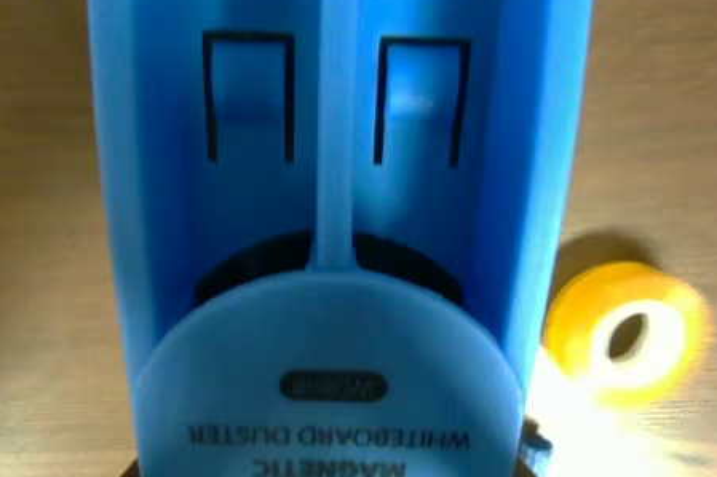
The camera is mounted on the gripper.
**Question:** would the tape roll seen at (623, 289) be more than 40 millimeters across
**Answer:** Yes

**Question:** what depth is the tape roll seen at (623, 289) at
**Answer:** Roughly 18.9 centimeters

